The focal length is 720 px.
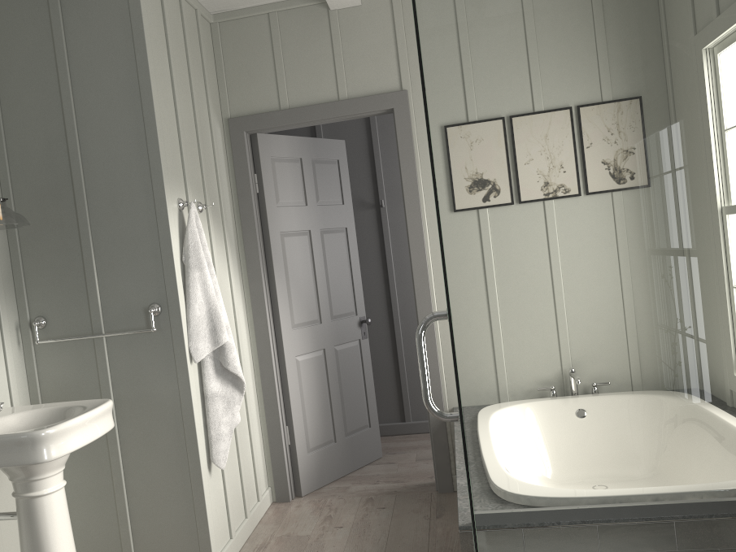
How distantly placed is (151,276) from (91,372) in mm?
518

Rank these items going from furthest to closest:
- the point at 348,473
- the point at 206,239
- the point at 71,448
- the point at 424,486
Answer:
the point at 348,473 > the point at 424,486 > the point at 206,239 > the point at 71,448

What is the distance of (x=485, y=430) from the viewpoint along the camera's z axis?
41.8 inches

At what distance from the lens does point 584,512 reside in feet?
3.45

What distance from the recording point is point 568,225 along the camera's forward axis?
104 cm

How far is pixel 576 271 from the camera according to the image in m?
1.04

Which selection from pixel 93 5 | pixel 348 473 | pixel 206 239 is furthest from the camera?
pixel 348 473

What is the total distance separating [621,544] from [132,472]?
8.27 ft

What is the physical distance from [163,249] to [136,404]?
2.28ft

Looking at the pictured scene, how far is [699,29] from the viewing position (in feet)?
3.31

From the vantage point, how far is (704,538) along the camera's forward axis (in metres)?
1.04

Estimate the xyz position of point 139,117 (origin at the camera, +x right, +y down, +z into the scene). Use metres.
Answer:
(-0.97, -0.68, 3.01)

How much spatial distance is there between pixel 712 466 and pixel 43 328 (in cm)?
282

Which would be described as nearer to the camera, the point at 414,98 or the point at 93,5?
the point at 93,5

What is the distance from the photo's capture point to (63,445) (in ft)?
7.78

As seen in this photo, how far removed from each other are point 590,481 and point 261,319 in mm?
3112

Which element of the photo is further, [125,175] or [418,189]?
[418,189]

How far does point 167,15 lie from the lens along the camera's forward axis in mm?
3286

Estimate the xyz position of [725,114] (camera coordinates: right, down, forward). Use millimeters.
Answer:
(479, -218, 1010)

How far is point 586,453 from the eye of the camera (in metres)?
1.05

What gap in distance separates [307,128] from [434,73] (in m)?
4.35

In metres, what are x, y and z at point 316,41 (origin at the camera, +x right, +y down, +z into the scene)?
(-0.28, -1.28, 3.94)

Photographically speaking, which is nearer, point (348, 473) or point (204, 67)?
point (204, 67)
